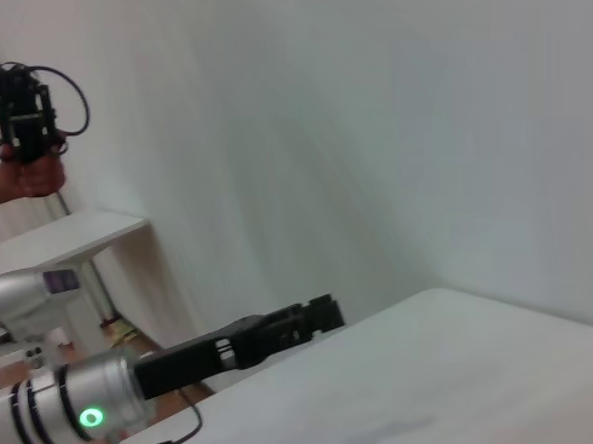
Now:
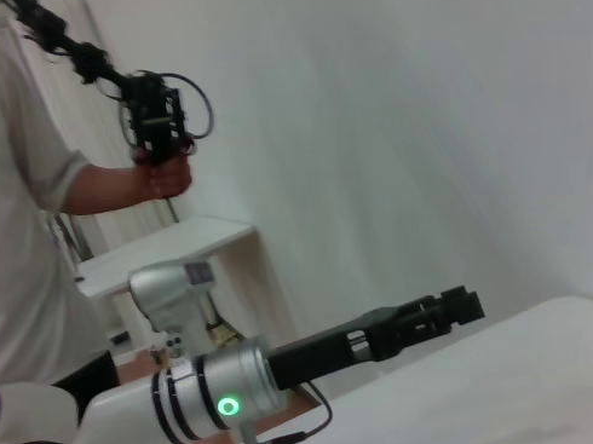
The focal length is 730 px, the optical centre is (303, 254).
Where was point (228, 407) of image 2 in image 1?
[91, 418]
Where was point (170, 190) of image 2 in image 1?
[41, 189]
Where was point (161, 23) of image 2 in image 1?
[44, 10]
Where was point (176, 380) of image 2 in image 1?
[36, 392]
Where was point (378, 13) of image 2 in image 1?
[257, 13]
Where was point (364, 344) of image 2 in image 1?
[231, 352]
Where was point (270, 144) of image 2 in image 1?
[159, 138]
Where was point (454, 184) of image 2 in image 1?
[334, 183]
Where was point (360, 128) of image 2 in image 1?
[245, 125]
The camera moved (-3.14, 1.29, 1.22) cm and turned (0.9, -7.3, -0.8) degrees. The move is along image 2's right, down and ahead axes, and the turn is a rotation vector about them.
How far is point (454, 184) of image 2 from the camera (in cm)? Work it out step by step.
In image 1: (334, 183)
Lens distortion: small
Without the rotation = (334, 183) rotated by (-0.9, 7.3, 0.8) degrees = (429, 195)
Disparity in x = 429 - 454 = -25 px
Pixels from centre = 429 - 303 = 126 px
Depth = (focal length · move right - pixels from centre · move ahead) / disparity = (730 · (-3.14) - 126 · 1.22) / (-25) = (-2292.2 - 153.72) / (-25) = -2445.92 / (-25) = 97.8 cm
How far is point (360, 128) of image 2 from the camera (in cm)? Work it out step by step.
In image 1: (245, 125)
Lens distortion: small
Without the rotation = (245, 125) rotated by (-0.9, 7.3, 0.8) degrees = (340, 137)
Disparity in x = 340 - 360 = -20 px
Pixels from centre = 340 - 303 = 37 px
Depth = (focal length · move right - pixels from centre · move ahead) / disparity = (730 · (-3.14) - 37 · 1.22) / (-20) = (-2292.2 - 45.14) / (-20) = -2337.34 / (-20) = 116.9 cm
